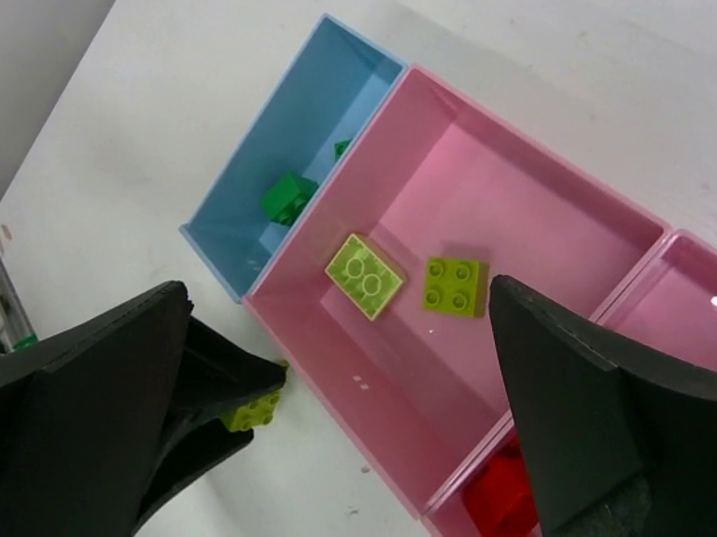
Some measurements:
Looking across the image horizontally, which side of the gripper fingers is the light blue tray at [289, 118] on?
A. left
B. right
A
Which lateral side of the fingertips, as seen in the photo, is the green brick at [284, 196] on?
A. left
B. right
A
i'm wondering: would 20 cm forward leave the fingertips short of the green brick at [284, 196]?
A. No
B. Yes
A
